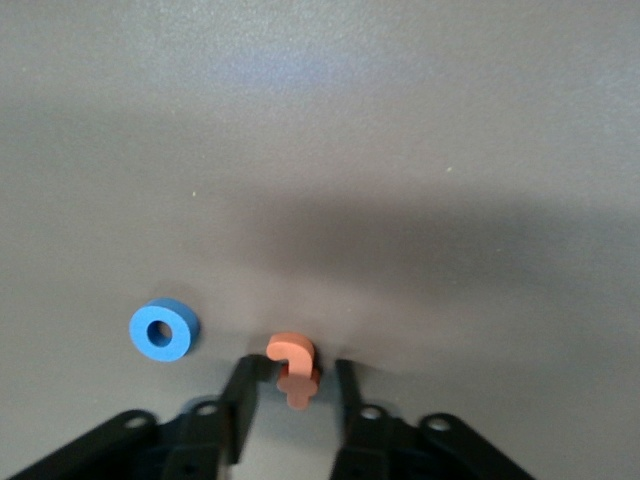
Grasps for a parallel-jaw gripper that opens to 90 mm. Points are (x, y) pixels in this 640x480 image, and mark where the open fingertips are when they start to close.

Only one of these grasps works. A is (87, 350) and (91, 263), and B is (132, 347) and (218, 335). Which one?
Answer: B

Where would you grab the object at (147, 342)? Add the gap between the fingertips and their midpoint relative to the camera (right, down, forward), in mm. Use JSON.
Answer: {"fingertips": [[124, 285], [212, 363]], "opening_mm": 47, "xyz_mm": [-61, 34, 154]}

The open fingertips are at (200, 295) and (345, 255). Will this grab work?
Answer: No

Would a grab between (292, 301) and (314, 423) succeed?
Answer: Yes

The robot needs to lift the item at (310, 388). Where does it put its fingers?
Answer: [[253, 372], [345, 358]]

